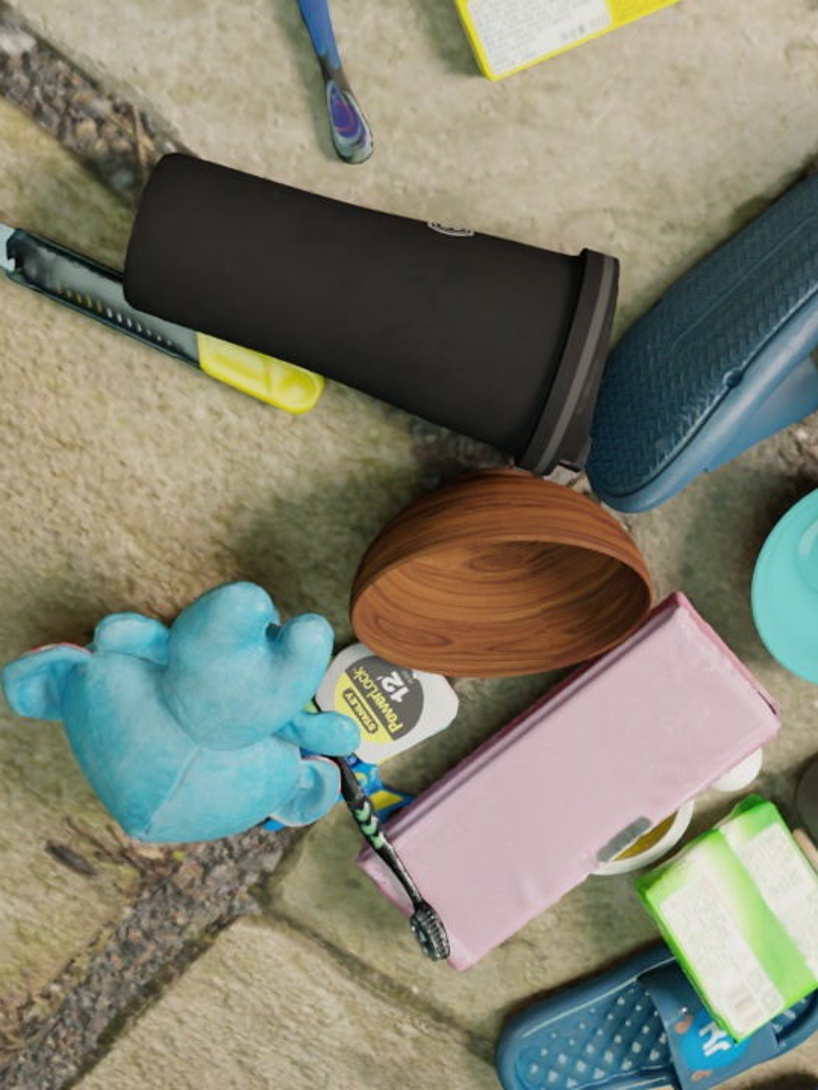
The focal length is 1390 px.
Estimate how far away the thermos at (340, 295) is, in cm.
63.6
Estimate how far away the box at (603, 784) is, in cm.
74.7
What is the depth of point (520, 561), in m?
0.654
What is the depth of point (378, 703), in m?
0.733
